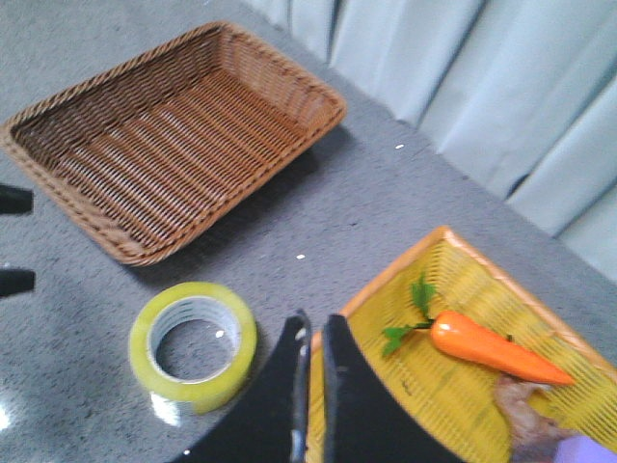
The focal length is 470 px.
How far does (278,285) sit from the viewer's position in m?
0.521

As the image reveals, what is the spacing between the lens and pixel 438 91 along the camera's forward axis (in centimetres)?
64.6

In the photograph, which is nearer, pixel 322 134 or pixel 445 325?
pixel 445 325

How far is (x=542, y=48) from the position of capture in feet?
1.594

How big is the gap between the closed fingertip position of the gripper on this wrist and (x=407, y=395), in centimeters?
38.5

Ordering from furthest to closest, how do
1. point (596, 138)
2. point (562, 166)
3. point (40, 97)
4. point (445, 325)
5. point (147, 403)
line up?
point (40, 97) → point (562, 166) → point (596, 138) → point (445, 325) → point (147, 403)

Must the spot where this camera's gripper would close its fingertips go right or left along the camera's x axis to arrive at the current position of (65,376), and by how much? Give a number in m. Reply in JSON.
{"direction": "left", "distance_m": 0.225}

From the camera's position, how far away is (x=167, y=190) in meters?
0.550

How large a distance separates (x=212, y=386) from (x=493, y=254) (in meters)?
0.377

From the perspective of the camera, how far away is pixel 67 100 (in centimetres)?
53.6

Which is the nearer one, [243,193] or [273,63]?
[243,193]

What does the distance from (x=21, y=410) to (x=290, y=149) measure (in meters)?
0.361

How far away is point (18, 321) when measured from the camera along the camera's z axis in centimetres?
45.2

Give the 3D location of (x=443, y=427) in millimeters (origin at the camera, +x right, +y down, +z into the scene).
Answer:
(126, 197, 454)

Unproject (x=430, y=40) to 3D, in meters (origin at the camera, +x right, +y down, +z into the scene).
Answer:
(0.149, -0.227, 0.597)

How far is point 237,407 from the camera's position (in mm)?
76

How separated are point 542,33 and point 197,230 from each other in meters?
0.397

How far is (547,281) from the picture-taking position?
0.584 metres

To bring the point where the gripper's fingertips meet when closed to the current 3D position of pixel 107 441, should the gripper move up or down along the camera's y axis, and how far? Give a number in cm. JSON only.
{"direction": "down", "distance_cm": 15.7}

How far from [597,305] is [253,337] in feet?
1.385

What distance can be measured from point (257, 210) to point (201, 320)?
0.151 metres

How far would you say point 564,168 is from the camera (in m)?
0.551

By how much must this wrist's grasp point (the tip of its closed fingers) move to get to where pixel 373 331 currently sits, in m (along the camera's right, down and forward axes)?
(0.062, 0.081, 0.367)

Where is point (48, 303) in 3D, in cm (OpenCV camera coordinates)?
(-25.8, 8.0, 46.7)

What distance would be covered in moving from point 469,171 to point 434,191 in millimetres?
61

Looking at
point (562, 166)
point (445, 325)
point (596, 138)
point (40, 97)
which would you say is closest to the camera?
point (445, 325)

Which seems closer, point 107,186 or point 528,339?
point 528,339
